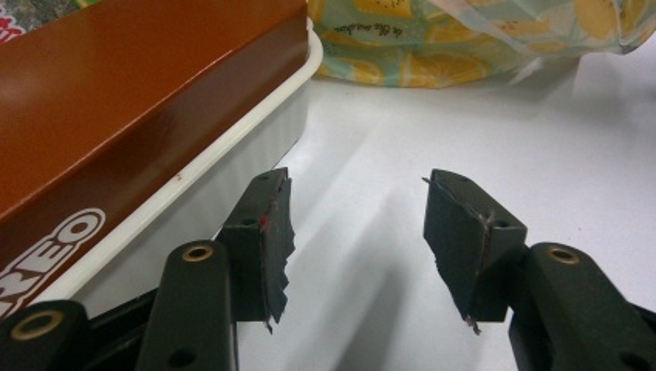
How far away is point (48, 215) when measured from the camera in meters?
0.062

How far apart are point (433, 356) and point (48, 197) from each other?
10.7cm

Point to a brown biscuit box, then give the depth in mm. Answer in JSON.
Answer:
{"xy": [116, 99], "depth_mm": 74}

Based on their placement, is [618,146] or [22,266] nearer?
[22,266]

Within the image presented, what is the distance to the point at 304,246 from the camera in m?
0.121

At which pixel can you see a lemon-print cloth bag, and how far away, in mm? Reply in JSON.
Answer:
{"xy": [464, 39], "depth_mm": 163}

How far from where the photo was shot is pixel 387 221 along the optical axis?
131 millimetres

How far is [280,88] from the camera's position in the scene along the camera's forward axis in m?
0.111

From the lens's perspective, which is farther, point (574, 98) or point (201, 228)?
point (574, 98)

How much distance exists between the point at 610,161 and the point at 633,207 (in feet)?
0.088

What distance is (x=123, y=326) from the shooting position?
6.1 cm

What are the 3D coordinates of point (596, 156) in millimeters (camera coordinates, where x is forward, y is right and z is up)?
(163, 131, 14)

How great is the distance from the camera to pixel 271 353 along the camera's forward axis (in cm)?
10.0

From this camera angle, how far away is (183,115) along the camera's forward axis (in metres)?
0.081

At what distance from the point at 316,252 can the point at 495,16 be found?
4.83 inches

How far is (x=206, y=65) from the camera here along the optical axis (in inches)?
3.31

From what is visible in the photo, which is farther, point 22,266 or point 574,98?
point 574,98

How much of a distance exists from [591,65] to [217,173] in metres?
0.242

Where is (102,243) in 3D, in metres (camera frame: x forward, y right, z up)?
(0.074, -0.050, -0.013)
